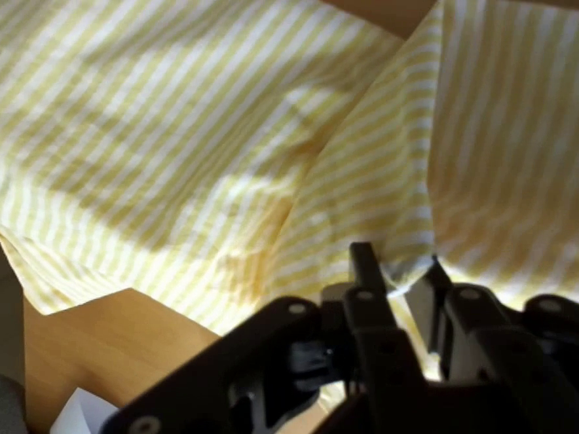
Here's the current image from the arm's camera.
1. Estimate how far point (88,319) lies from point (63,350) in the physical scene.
~2.0 in.
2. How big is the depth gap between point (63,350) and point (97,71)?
~6.8 in.
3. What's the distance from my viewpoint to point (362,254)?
~6.1 in.
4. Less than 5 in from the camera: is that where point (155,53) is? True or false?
False.
